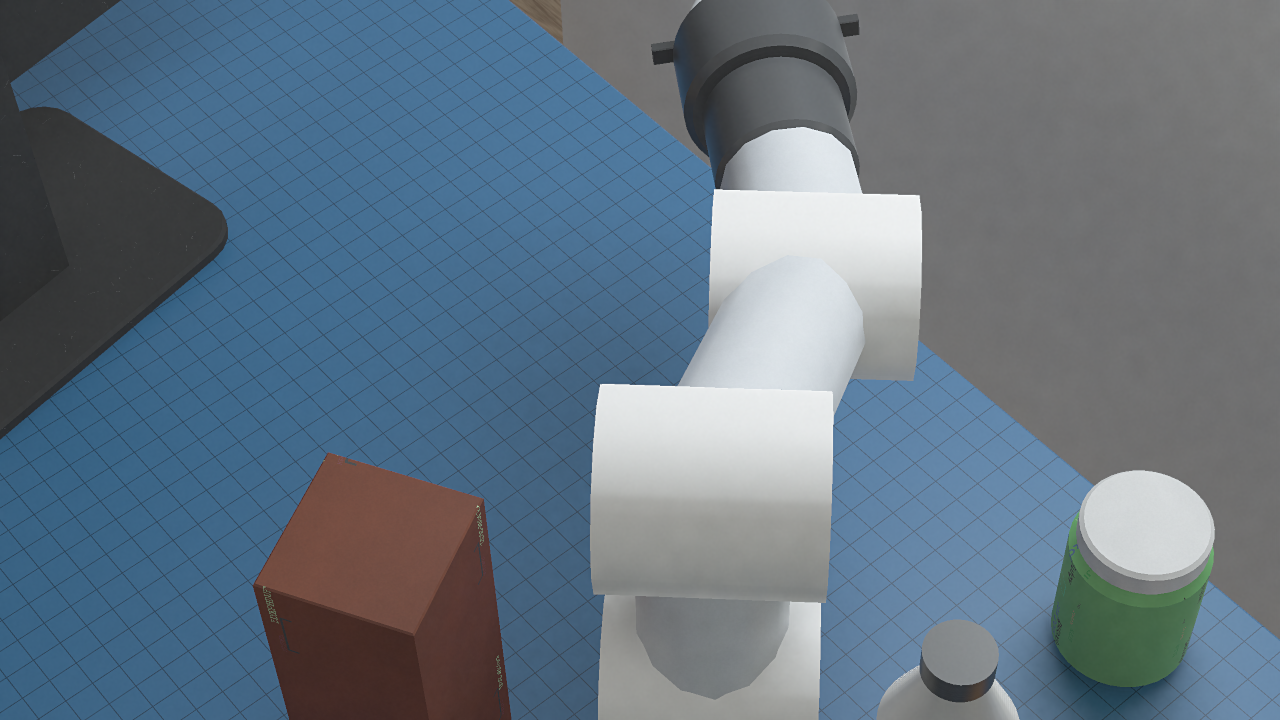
Query: Does the jar at column 1133, row 578 appear deeper in the image than the point at column 830, row 502? Write 1 for yes and 0 for no.
Result: 1
Query: What's the depth to the point at column 107, row 324? Use m. Leave out the unit.
Result: 1.25
Query: In this picture, how far from the camera is the point at column 569, row 392? Use m. Leave out the unit.
Result: 1.23
Query: Along the viewing direction, how far away is the point at column 20, row 65? Use m. Leave out the unit.
Result: 1.21
Query: What distance separates the point at column 673, row 260 from the camera? Use m. Leave out the unit.
Result: 1.28
Query: For the log: distance between the jar at column 1133, row 578 and the point at column 569, row 392? Use m. Leave out the unit.
Result: 0.33
Query: What's the depth of the point at column 27, row 74 in this frame? Use m. Leave out the unit.
Result: 1.39
